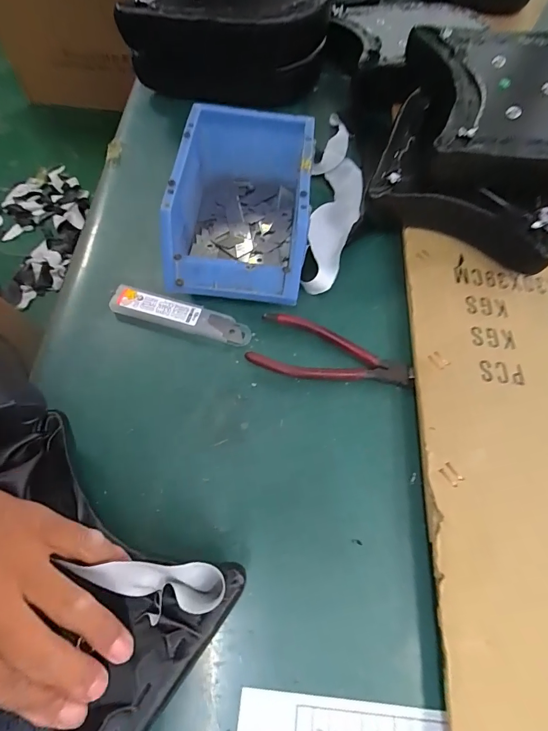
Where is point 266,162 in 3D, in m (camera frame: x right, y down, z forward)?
(-0.008, -0.216, 0.404)

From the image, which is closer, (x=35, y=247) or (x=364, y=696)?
(x=364, y=696)

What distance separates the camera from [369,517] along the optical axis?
0.28 meters

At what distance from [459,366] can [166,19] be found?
465 mm

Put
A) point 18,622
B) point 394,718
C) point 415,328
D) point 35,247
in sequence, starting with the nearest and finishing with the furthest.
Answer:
1. point 18,622
2. point 394,718
3. point 415,328
4. point 35,247

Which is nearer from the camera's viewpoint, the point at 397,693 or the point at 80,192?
the point at 397,693

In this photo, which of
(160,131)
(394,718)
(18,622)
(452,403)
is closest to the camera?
(18,622)

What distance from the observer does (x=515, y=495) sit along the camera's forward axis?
11.07 inches

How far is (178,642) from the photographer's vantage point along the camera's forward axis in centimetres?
20.9

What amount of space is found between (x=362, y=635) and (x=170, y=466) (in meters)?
0.18

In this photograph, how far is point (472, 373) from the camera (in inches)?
12.79

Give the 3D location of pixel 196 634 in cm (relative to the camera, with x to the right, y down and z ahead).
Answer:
(-4.3, 15.1, 21.3)

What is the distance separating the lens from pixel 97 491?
28.3 cm

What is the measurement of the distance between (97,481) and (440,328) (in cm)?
31.5

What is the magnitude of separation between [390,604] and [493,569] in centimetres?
7.4

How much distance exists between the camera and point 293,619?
25.9cm

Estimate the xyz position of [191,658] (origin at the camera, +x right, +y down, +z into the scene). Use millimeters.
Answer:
(-45, 162, 209)

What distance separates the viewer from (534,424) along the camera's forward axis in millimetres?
307

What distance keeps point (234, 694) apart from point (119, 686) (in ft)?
0.26

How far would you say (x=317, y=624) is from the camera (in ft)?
0.85

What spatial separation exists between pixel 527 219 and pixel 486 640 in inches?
13.08

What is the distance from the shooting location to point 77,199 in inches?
53.18

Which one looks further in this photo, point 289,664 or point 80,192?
point 80,192
